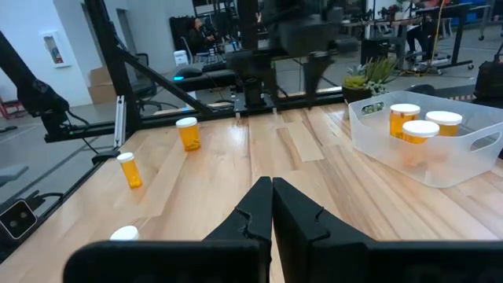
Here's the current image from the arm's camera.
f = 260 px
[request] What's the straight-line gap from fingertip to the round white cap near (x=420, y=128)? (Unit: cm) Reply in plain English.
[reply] The gap is 34.2 centimeters.
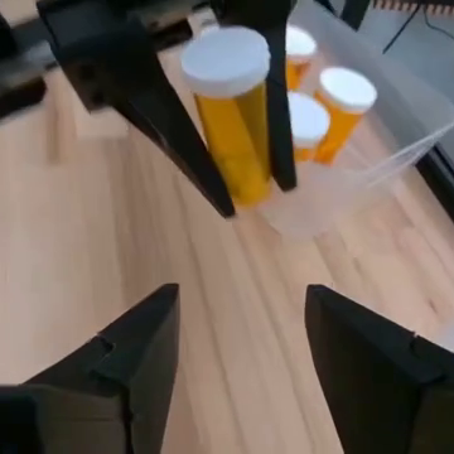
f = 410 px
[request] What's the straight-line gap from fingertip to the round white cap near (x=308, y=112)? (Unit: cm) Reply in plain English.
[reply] The gap is 19.7 centimeters.
